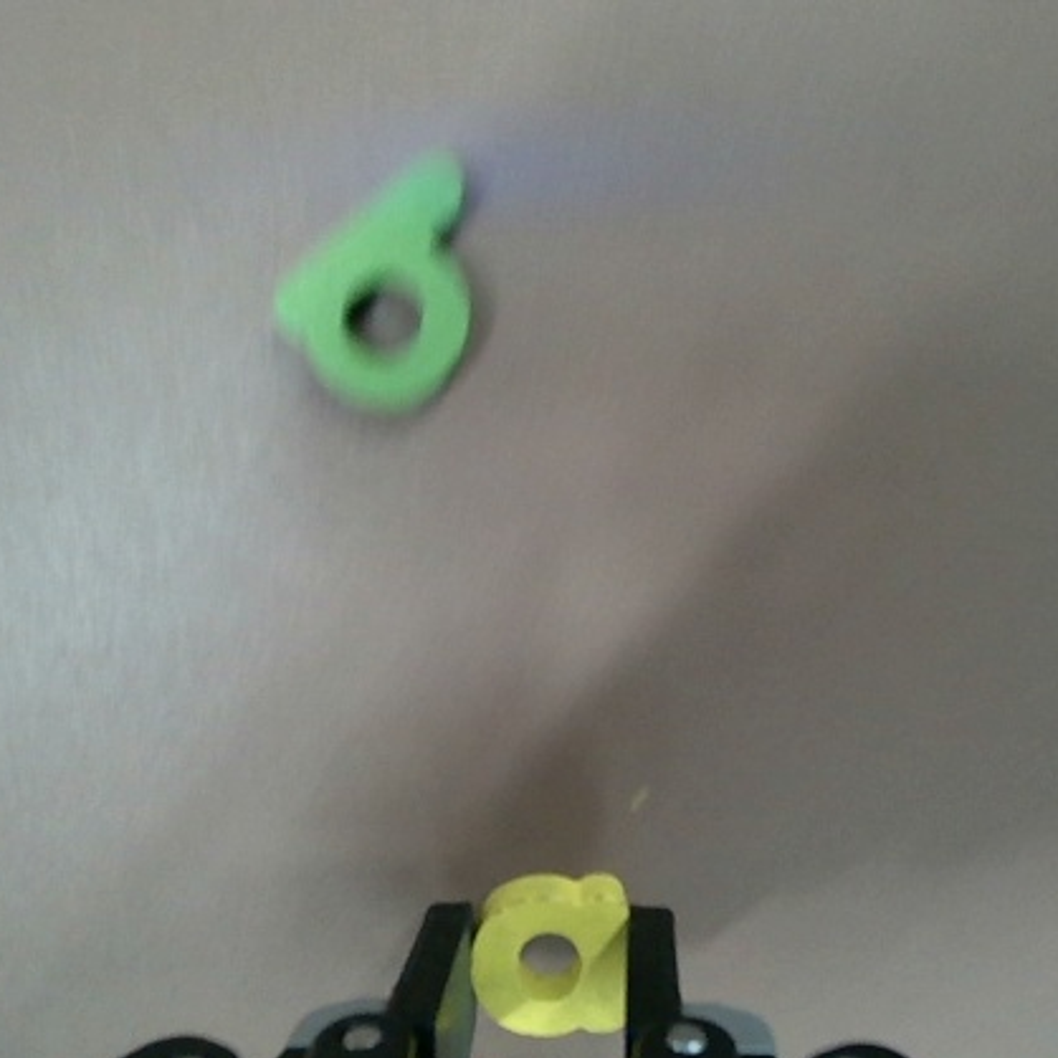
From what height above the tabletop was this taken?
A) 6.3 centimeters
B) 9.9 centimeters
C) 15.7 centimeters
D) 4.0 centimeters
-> C
